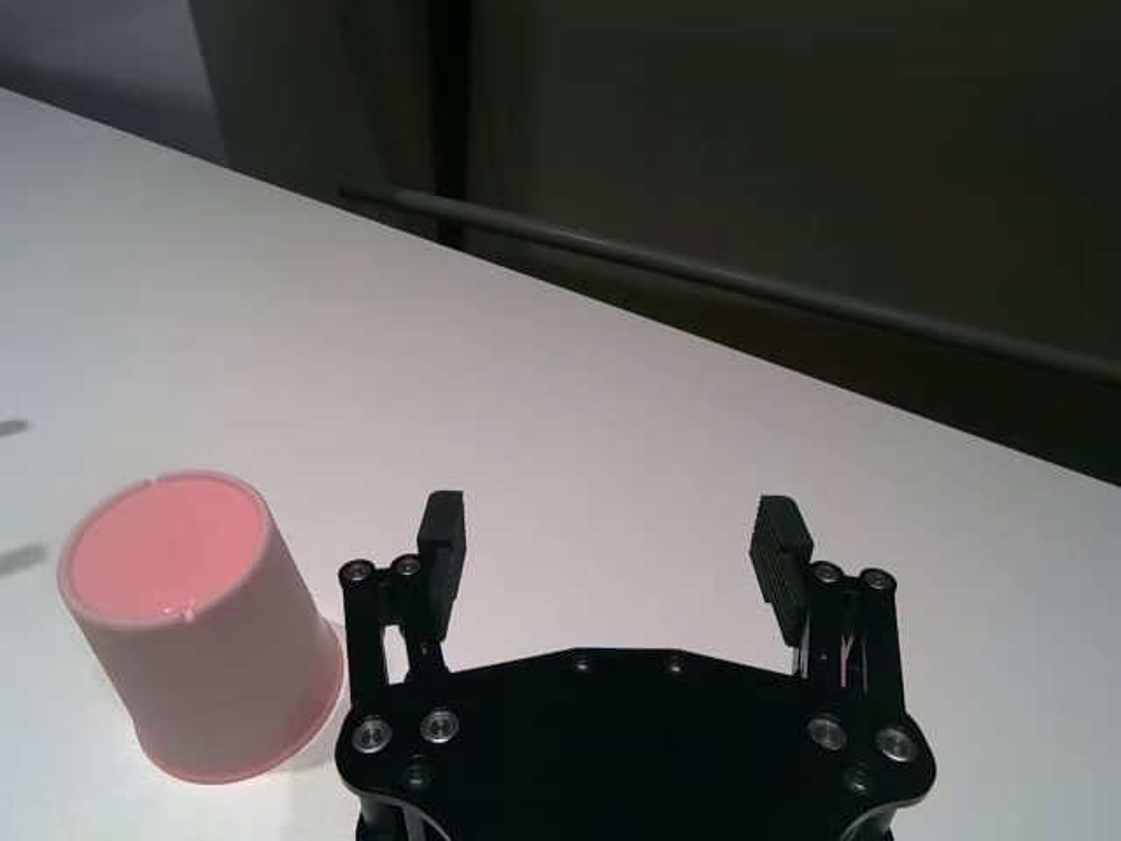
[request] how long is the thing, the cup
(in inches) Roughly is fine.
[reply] About 4 inches
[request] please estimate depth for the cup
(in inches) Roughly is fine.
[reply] About 7 inches
